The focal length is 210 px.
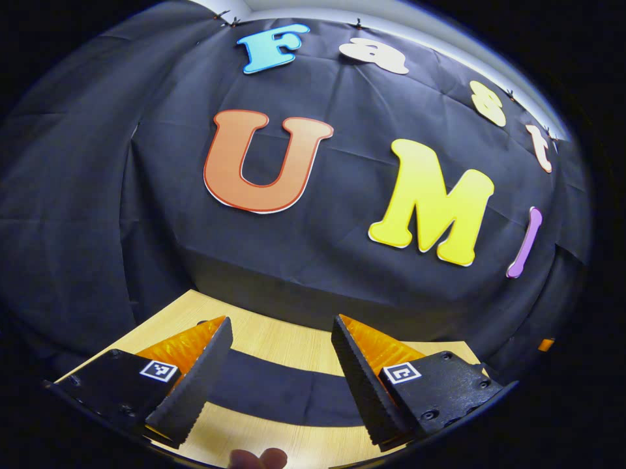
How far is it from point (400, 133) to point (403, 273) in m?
0.436

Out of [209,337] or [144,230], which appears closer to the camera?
[209,337]

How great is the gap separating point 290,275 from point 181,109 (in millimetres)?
698

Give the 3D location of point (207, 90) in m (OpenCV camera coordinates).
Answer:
(-0.317, -0.531, 0.449)

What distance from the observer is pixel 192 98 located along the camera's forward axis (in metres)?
0.449

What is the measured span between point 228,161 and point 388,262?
543mm

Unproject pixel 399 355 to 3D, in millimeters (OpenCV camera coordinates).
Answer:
(48, 72, 87)

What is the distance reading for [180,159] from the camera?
501 millimetres

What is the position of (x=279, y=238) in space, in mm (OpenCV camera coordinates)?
(-89, 11, 547)

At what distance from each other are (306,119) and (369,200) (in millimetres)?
297

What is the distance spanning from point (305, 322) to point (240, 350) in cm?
25.0

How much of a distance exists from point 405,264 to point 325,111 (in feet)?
1.714

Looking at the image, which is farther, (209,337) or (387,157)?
(387,157)

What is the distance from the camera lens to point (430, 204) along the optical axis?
498mm

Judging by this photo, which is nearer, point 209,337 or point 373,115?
point 209,337

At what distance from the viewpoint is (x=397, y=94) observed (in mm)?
436

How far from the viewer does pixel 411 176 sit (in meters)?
0.489

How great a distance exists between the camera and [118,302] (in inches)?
16.55

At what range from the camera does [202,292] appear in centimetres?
62.0

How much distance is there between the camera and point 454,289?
540mm

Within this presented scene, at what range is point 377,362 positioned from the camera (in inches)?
3.24
